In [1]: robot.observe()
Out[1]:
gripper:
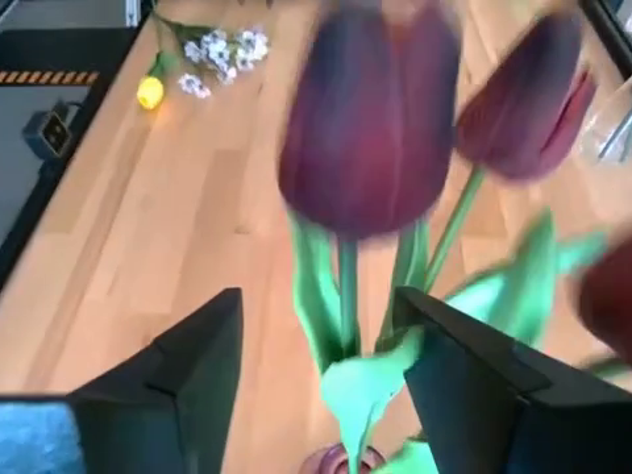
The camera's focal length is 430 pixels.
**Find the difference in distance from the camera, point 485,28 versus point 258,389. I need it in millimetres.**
308 millimetres

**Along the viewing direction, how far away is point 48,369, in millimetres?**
368 millimetres

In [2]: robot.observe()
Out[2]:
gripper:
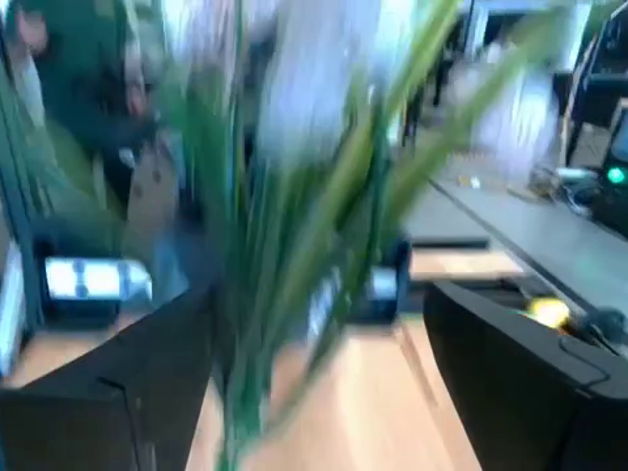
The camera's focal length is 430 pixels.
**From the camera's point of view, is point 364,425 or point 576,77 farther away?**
point 576,77

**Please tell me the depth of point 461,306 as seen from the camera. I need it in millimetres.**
92 millimetres

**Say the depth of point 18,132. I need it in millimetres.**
465 millimetres

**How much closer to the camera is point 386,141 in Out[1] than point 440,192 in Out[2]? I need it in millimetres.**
3504 millimetres

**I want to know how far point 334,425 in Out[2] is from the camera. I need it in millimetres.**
439 millimetres

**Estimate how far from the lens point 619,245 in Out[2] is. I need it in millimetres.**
2922 millimetres

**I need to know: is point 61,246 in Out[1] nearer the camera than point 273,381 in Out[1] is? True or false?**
false

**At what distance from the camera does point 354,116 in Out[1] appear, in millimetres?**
102 millimetres

